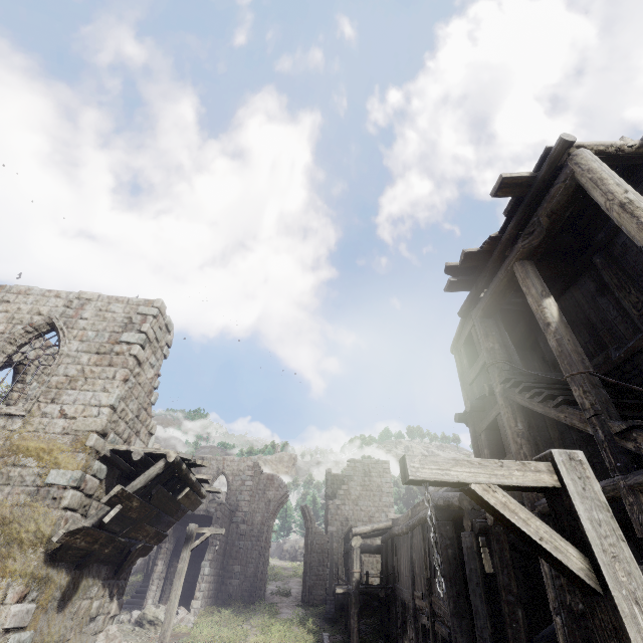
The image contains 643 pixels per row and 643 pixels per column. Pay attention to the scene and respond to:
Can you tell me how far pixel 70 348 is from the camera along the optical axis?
1000 cm

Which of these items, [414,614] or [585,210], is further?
[414,614]

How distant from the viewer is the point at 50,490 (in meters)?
7.61

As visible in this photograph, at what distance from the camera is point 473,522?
8.30 metres

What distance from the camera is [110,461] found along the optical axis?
9.11m

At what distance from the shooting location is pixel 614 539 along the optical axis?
7.52 ft

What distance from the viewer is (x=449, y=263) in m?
9.11

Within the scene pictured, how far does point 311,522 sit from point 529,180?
99.2 ft

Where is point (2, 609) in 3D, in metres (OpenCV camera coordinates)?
(-6.26, 5.65, 6.31)

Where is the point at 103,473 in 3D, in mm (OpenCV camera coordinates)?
(-6036, 4224, 8922)

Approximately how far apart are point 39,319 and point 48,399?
10.1ft

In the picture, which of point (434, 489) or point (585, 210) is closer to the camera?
point (585, 210)

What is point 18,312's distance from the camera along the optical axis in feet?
34.7

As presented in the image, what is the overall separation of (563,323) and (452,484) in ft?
17.3

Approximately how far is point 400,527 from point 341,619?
35.7 ft

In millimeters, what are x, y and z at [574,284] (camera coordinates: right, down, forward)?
(6773, -983, 8617)

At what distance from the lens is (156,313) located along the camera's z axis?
36.7 feet

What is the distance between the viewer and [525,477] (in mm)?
2553

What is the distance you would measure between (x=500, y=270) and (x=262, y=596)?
98.4 ft

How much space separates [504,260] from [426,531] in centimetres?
1008

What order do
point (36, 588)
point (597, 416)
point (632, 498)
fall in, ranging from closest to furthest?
point (632, 498) → point (597, 416) → point (36, 588)

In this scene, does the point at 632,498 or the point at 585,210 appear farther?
the point at 585,210

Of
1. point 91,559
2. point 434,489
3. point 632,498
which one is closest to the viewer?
point 632,498
